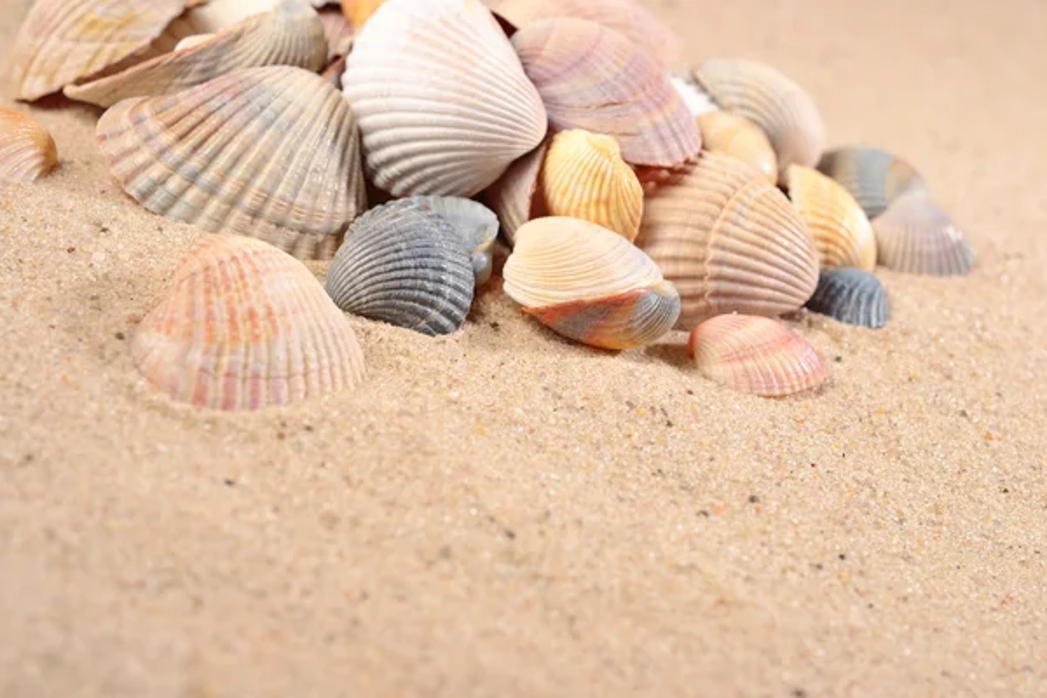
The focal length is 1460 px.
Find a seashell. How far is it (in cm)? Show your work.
Position in the image: (243, 157)
Opposite edges: (96, 133), (362, 175)
Span in the image = √((362 - 96)² + (175 - 133)²) = 269 px
Real span ≈ 4.3 cm
Depth = focal length · real span / span in the image = 1460 · 4.3 / 269 = 23.3 cm
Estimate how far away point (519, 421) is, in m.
0.209
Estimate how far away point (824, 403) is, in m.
0.232
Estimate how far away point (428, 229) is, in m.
0.226
